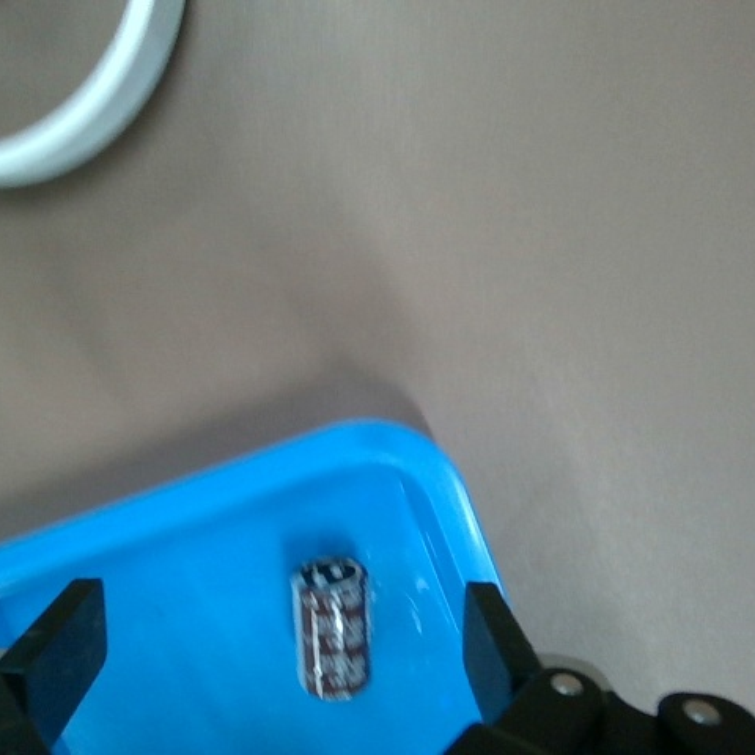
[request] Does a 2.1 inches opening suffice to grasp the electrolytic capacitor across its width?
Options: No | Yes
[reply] Yes
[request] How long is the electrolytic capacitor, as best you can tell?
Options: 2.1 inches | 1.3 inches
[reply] 2.1 inches
